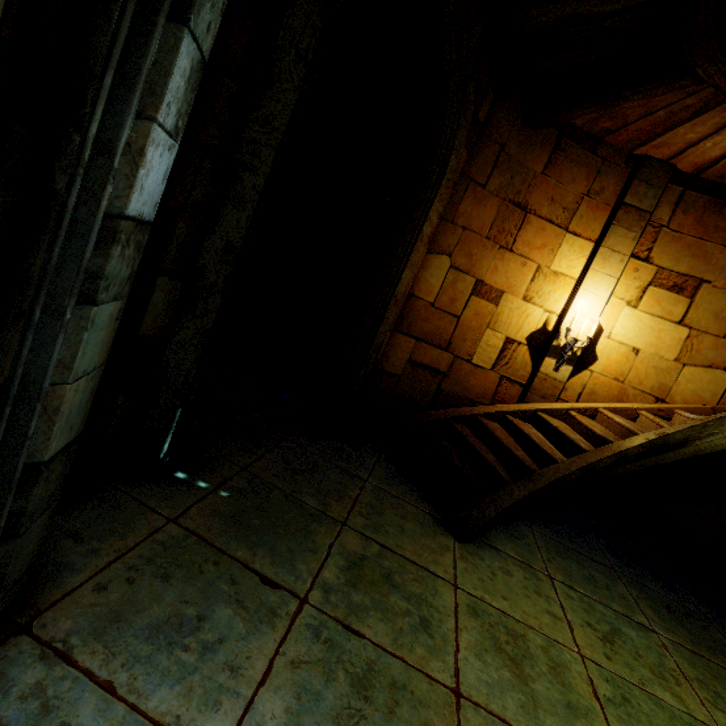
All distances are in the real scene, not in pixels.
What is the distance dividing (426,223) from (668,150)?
385 centimetres

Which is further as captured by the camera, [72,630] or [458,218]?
[458,218]

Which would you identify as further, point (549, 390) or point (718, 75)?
point (549, 390)

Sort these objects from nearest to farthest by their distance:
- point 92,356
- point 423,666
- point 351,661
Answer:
point 92,356 < point 351,661 < point 423,666

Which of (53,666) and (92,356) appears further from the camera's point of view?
(53,666)

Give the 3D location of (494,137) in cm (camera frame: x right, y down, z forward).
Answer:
(192, -335, 611)

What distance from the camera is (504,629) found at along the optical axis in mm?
3622

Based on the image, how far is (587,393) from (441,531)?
4.02m

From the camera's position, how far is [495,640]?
11.3 ft

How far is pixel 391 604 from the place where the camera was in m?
3.31

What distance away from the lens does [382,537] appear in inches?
163

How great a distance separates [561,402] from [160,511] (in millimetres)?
6408

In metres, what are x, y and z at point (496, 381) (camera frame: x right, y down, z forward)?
(2.28, 0.29, 7.33)

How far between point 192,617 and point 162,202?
2579mm

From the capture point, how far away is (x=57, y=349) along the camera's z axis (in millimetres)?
1599

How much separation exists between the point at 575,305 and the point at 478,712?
590 centimetres

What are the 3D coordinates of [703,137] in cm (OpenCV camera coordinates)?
(452, -303, 562)

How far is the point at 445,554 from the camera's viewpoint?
14.2 ft

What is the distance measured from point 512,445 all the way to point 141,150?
568 cm

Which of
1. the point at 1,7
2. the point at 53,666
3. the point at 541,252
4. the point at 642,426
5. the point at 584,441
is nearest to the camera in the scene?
the point at 1,7

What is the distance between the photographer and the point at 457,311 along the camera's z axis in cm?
686

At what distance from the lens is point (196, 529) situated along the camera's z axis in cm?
314

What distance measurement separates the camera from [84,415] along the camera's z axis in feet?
6.57
